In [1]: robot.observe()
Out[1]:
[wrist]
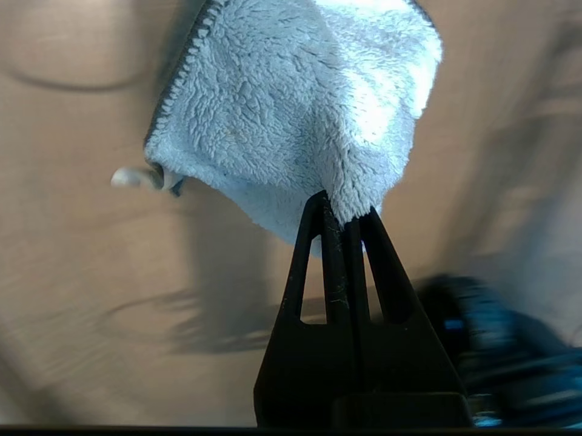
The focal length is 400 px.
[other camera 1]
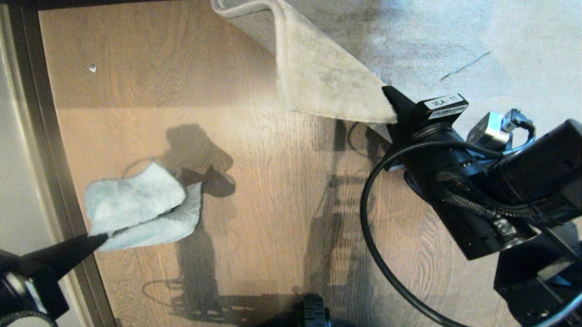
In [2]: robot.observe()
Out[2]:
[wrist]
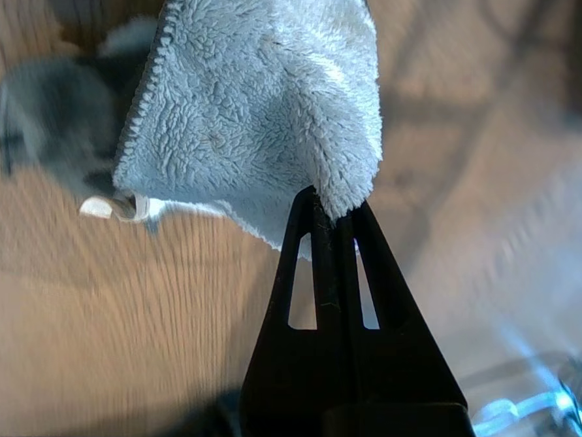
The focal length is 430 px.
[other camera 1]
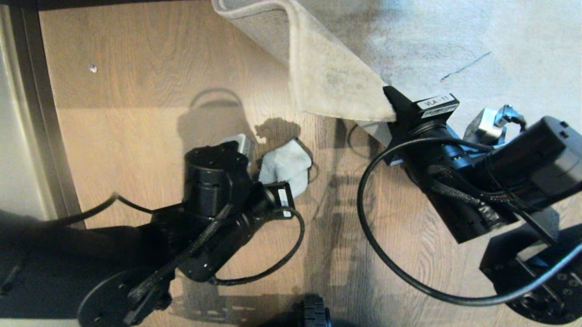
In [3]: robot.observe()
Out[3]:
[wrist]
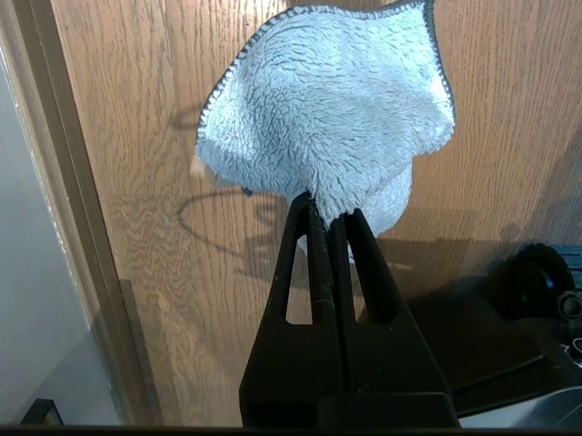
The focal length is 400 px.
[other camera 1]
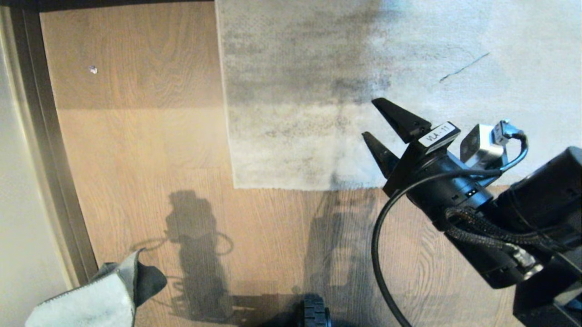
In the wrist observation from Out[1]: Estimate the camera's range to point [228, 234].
approximately 18.0 inches
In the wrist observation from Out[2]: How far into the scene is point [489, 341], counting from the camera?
approximately 25.1 inches
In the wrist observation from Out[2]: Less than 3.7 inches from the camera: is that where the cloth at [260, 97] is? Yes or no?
no
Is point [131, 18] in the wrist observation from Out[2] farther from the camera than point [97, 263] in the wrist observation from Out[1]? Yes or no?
no
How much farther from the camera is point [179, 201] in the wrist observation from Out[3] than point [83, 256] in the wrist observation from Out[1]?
3.4 inches
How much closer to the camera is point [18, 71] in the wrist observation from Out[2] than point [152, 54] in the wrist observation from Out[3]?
9.4 inches
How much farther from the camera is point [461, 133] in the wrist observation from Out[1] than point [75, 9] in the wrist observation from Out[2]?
10.2 inches
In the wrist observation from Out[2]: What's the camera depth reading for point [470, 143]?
approximately 12.8 inches
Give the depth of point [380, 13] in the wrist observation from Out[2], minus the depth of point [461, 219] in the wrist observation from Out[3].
-11.6 inches
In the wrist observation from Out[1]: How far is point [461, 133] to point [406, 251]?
approximately 7.1 inches
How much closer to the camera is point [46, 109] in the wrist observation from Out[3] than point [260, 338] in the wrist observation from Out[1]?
7.5 inches
